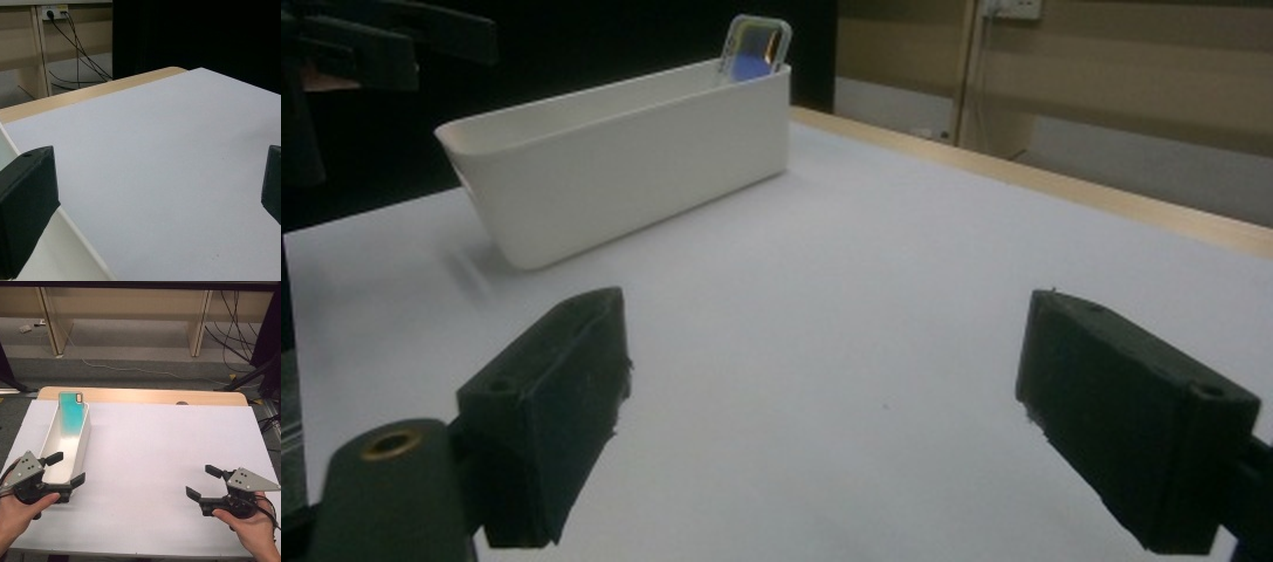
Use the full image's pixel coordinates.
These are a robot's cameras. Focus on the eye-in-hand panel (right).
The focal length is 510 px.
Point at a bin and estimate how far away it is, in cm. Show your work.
Location: (633, 151)
Edge pixels: (472, 203), (789, 87)
Apparent size = sqrt((789 - 472)^2 + (203 - 87)^2) = 338 px
Physical size: about 26.5 cm
Distance from the camera = focal length * physical size / apparent size = 510 * 26.5 / 338 = 40.0 cm
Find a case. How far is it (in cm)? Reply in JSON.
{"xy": [754, 46], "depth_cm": 47.6}
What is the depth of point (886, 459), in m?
0.227
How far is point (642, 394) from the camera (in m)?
0.270
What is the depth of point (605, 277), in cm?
36.6
